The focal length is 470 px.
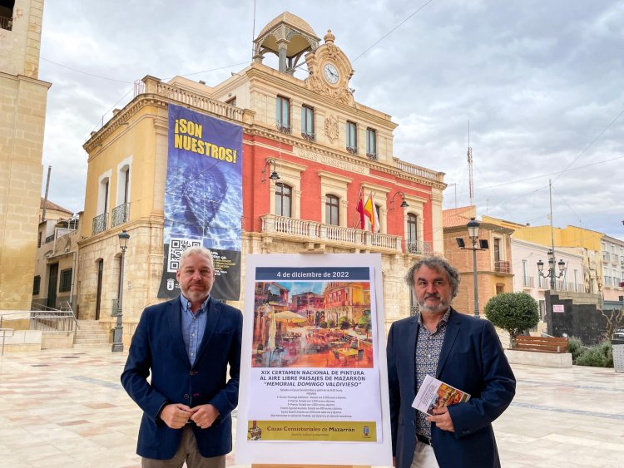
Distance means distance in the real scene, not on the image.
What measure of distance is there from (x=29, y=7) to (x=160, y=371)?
19.4 metres

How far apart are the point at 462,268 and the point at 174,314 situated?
2952 centimetres

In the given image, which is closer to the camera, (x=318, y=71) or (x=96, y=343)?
(x=96, y=343)

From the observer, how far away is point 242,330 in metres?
2.42

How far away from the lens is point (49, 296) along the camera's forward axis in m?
23.9

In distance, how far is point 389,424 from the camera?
2223 millimetres

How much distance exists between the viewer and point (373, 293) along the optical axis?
239 cm

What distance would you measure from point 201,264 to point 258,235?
16.0 m

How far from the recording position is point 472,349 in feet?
7.50

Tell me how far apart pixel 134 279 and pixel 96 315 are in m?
4.19

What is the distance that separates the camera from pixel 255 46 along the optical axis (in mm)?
22984

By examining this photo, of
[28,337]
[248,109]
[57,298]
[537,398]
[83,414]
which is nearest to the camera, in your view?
[83,414]

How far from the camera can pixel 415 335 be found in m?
2.47

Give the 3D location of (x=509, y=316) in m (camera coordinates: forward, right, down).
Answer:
(14.24, 5.94, 2.48)

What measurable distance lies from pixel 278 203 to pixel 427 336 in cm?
1770

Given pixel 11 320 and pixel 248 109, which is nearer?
pixel 11 320

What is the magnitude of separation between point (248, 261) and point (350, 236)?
19076mm

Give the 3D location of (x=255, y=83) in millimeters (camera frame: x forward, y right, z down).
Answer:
(19516, -2348, -6203)

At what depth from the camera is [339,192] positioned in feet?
71.9

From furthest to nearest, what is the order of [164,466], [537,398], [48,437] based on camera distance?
1. [537,398]
2. [48,437]
3. [164,466]

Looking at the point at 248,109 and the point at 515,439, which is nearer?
the point at 515,439

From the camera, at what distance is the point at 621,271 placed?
4850 centimetres

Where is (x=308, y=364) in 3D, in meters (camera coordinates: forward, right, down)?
(2.30, -0.02, 0.63)
